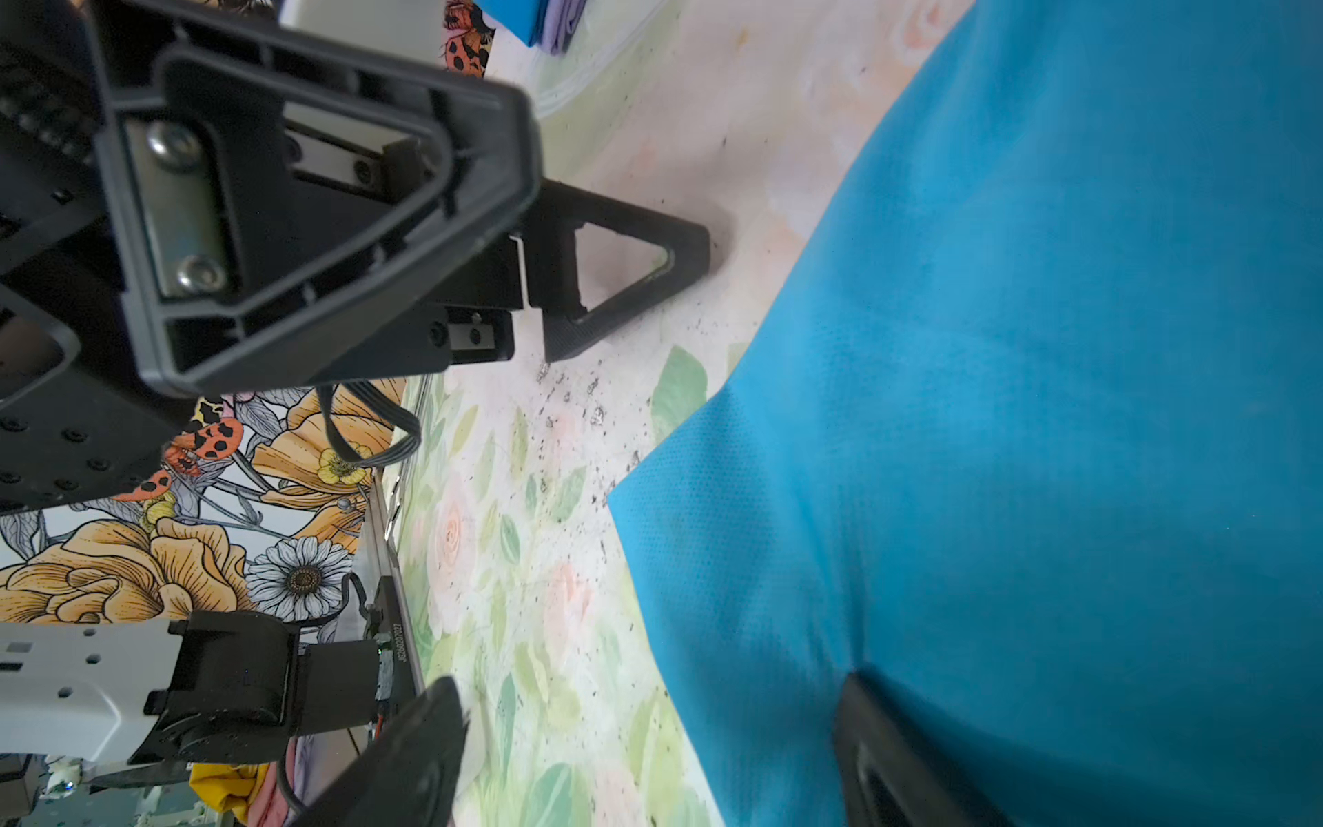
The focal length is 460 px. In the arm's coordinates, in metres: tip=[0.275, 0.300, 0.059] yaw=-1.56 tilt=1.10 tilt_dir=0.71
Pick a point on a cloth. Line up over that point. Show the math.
Cloth: at (1113, 466)
Spot straight below the gripper: (756, 677)
Gap right in the image: about 0.073 m
Gap up in the image: about 0.037 m
Image right, in the arm's axes = (cos(yaw), sin(yaw)) = (cos(-1.56), sin(-1.56)) = (0.011, -1.000)
Image up, in the arm's axes = (-sin(yaw), cos(yaw)) = (1.000, 0.011)
Move = gap right * image right + gap up * image up = 0.073 * (0.011, -1.000) + 0.037 * (1.000, 0.011) = (0.038, -0.073) m
New position = tip + move = (0.275, 0.300) + (0.038, -0.073) = (0.313, 0.227) m
Distance to move = sqrt(0.038^2 + (-0.073)^2) = 0.082 m
Already lined up (within 0.02 m)? 0.082 >= 0.02, so no
